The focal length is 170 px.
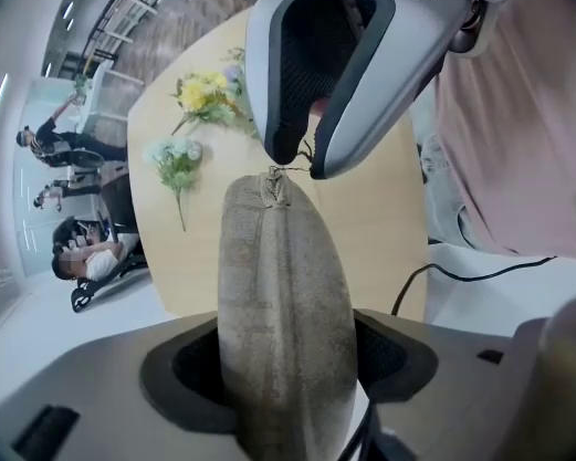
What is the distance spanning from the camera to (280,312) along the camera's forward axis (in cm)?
7.3

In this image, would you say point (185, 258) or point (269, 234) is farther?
point (185, 258)

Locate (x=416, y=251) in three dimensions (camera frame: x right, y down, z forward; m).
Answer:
(0.250, 0.042, 0.277)

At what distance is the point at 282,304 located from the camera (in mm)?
75

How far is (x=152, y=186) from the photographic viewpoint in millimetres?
511

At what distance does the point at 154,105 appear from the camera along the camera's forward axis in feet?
1.45

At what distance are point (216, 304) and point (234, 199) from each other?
1.732ft

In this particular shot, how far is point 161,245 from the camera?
0.56 meters

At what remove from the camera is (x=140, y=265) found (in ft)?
3.93

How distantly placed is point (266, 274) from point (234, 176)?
354 millimetres

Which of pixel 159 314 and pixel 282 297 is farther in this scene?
pixel 159 314

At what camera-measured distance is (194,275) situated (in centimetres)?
51.6

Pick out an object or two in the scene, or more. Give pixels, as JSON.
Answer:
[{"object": "grey fabric glasses case", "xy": [285, 323]}]

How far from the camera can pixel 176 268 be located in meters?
0.55

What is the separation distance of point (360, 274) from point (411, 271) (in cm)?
10.6

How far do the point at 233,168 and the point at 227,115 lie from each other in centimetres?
12.3

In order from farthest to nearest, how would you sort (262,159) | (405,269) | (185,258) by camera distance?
(185,258) → (262,159) → (405,269)

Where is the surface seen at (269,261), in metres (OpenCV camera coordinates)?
(-0.010, 0.016, 0.086)
